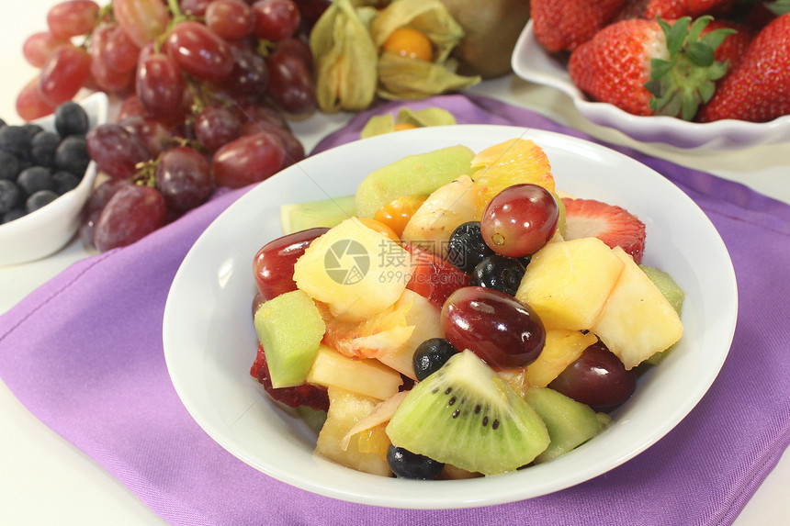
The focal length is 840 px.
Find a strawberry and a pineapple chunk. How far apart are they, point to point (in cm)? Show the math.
Strawberry: pixel (650, 66), depth ~ 29.5 cm
Pineapple chunk: pixel (354, 270), depth ~ 20.2 cm
Gap across the image ~ 12.2 cm
Depth gap = 29.5 - 20.2 = 9.3 cm
Distance = sqrt(gap across the image**2 + depth gap**2) = sqrt(12.2**2 + 9.3**2) = 15.3 cm
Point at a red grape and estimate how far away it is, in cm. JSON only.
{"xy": [492, 327], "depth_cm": 18.4}
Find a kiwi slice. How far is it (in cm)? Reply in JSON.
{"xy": [468, 419], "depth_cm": 18.2}
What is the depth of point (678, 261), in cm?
21.9
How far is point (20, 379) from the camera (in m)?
0.254
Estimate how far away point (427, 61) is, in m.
0.376
